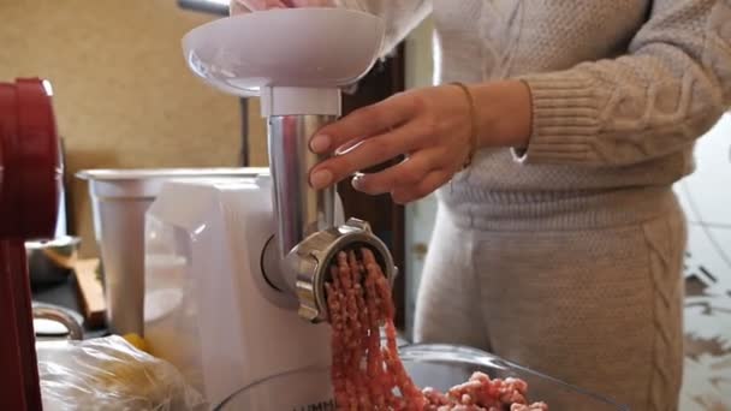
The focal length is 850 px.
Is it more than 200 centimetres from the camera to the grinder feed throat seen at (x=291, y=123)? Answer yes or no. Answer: no
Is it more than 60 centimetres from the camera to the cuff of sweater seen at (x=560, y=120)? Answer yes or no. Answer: yes
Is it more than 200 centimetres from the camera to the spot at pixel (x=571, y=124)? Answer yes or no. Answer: no
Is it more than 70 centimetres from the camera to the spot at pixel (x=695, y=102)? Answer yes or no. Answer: yes
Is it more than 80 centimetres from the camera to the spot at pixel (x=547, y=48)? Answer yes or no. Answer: yes
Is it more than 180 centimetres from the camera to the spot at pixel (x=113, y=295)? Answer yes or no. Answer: no
